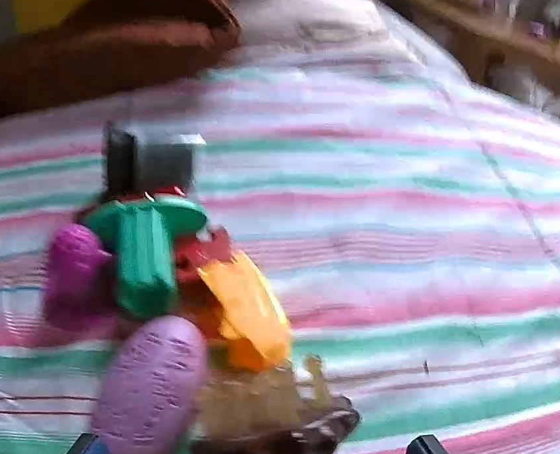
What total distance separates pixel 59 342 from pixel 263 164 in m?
0.19

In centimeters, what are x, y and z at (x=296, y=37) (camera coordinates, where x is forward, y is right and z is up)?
(52.9, 2.6, 27.2)

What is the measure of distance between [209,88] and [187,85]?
0.93 inches

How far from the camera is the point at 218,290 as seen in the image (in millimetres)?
189

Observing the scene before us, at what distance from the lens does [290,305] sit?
21.0 centimetres

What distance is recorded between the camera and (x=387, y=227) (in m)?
0.26

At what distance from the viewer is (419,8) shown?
0.85 metres

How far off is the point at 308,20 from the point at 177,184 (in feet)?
1.38

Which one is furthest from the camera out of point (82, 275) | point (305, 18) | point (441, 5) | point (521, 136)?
point (441, 5)

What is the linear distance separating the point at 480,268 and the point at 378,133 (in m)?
0.15

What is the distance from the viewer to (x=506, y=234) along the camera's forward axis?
27.2cm

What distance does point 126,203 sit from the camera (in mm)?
211

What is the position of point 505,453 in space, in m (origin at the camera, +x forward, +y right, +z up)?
(0.153, 0.114, -0.102)

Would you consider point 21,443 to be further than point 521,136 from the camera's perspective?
No

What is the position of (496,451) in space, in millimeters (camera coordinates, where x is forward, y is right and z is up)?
(154, 108, -101)

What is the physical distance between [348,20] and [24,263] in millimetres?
531

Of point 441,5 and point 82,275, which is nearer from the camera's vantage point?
point 82,275

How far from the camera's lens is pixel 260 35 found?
547mm

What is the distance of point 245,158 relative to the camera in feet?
0.99

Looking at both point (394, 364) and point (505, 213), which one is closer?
point (394, 364)

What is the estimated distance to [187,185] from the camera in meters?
0.25

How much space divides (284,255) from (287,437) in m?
0.13

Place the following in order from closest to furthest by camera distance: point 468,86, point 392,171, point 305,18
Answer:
point 392,171, point 468,86, point 305,18
